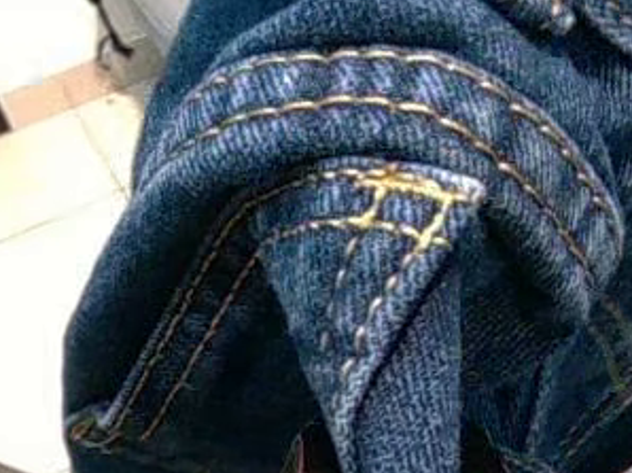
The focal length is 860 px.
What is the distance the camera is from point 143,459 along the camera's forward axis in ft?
0.378

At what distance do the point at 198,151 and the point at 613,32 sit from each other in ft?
0.170

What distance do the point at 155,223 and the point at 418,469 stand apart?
4.1 centimetres

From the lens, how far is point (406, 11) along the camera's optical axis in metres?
0.092

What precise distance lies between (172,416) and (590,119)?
0.063 metres

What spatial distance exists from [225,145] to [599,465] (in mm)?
89

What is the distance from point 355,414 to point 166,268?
0.033 m

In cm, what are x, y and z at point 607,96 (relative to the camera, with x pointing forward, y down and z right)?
(10.5, -1.7, 3.5)

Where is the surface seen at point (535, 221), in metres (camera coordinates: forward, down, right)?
(0.088, -0.001, 0.022)

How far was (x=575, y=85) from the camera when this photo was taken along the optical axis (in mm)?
98

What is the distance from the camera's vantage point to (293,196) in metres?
0.086

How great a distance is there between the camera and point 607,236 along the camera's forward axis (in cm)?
9.8

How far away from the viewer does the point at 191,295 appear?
0.099 metres

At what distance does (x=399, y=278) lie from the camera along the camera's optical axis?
7.8cm

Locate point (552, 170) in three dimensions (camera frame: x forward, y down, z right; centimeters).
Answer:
(9.2, -0.7, 2.5)

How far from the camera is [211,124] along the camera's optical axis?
0.090m

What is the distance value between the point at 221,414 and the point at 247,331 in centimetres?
1.5

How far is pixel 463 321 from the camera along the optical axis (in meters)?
0.091
